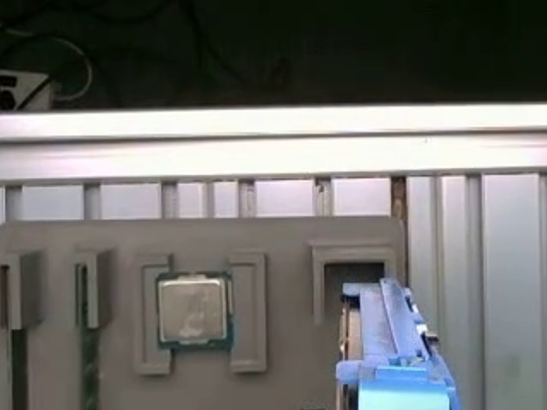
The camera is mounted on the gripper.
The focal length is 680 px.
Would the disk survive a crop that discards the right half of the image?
no
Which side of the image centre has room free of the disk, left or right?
left
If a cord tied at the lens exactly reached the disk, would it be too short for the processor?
yes
